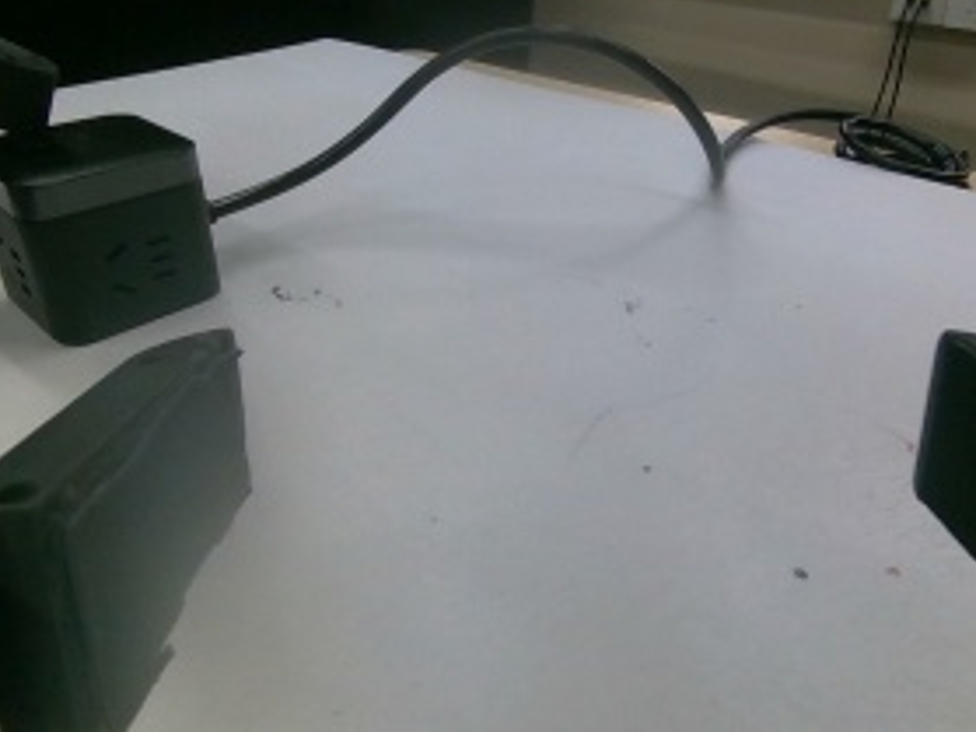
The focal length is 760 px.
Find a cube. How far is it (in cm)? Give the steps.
Location: (96, 222)
Edges: (71, 123), (123, 330)
Apparent size = sqrt((123 - 71)^2 + (330 - 123)^2) = 213 px
Real size ≈ 7.2 cm
Distance from the camera = focal length * real size / apparent size = 760 * 7.2 / 213 = 25.7 cm
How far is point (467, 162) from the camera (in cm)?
40.6
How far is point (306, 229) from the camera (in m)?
0.333
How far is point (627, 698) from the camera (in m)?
0.149
